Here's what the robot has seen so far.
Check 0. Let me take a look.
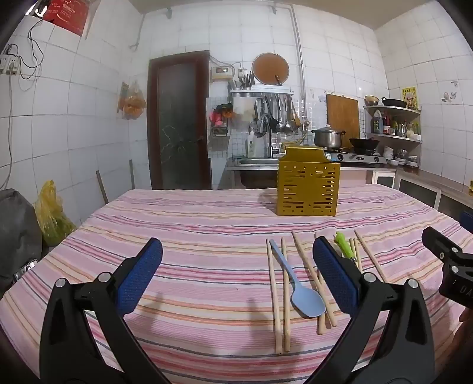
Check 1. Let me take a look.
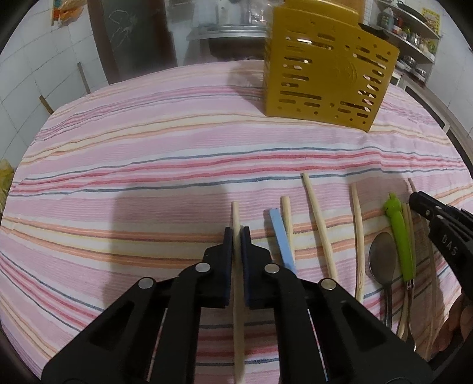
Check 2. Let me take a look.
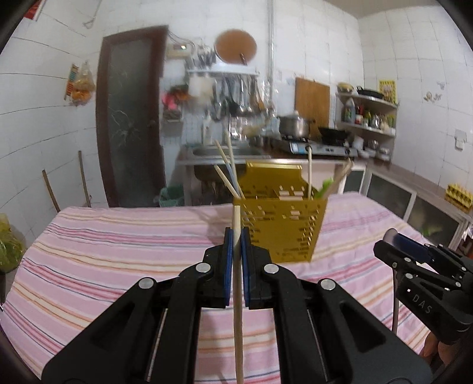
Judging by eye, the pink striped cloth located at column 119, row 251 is 1.0 ft from the camera.
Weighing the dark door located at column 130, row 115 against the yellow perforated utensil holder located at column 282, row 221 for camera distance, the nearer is the yellow perforated utensil holder.
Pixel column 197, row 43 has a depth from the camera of 3.8 ft.
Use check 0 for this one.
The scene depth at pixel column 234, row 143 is 5.6 ft.
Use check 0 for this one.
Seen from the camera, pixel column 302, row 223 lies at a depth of 1.2 ft.
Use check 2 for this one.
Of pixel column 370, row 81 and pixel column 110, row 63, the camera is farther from pixel column 370, row 81.
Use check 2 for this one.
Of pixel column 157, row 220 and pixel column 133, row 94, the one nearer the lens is pixel column 157, row 220.
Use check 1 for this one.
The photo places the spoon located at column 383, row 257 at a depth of 0.3 ft.
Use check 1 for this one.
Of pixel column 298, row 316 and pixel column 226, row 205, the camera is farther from pixel column 226, row 205.
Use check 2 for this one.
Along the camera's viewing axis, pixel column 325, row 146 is 4.1 ft out.
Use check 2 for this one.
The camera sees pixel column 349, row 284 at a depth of 0.8 ft.
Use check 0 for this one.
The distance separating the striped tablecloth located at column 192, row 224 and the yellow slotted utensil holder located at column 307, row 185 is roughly 0.9 ft.
